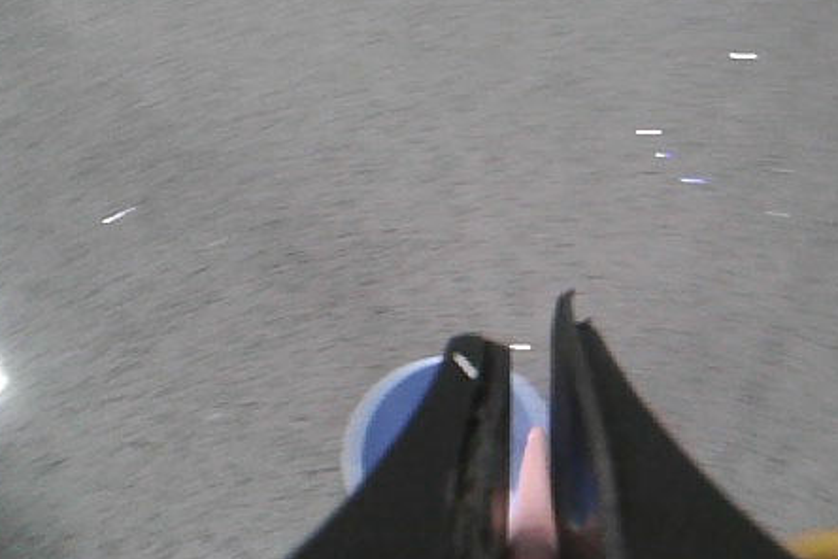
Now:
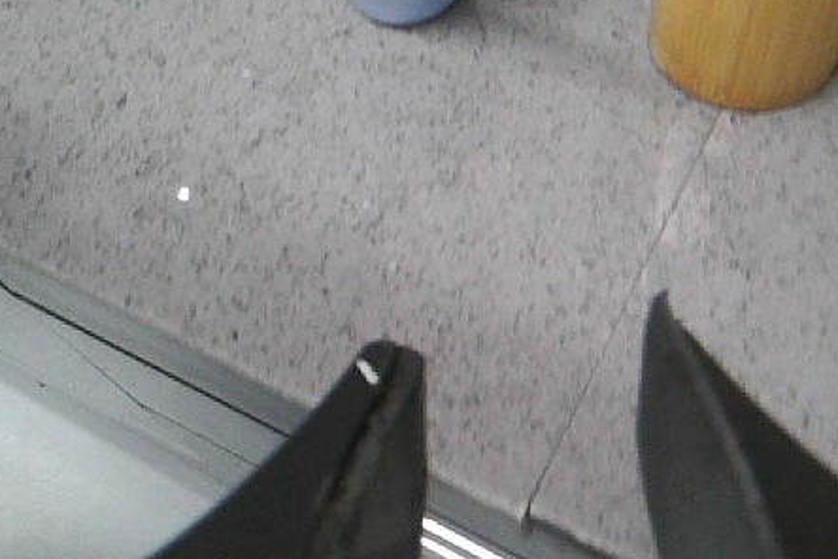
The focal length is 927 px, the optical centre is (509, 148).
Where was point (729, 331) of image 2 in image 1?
out of view
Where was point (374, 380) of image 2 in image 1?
on the gripper
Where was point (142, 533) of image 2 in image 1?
out of view
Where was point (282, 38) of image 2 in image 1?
out of view
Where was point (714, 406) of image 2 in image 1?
on the gripper
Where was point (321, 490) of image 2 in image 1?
on the gripper
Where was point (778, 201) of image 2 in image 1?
out of view
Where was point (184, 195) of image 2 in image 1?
out of view
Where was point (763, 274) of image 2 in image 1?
out of view
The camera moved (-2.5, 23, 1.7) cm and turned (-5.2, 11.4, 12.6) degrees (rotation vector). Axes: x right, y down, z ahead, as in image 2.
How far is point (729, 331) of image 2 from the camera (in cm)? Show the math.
Match in image 1: out of view, so can't triangulate
Depth by eye: about 32.7 cm
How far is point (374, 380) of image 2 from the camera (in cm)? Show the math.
Match in image 1: it moves with the camera, so can't triangulate
Depth by eye: about 9.9 cm
